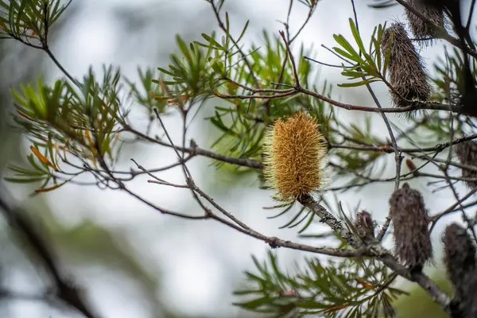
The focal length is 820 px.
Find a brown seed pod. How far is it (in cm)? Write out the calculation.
Position in the image: (405, 67)
Edges: (393, 24), (412, 114)
Apparent size = sqrt((412 - 393)^2 + (114 - 24)^2) = 92 px
True size: about 8.5 cm
Distance from the camera = focal length * true size / apparent size = 820 * 8.5 / 92 = 75.8 cm
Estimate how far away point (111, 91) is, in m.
0.778
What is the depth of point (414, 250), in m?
0.645
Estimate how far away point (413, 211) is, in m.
0.660
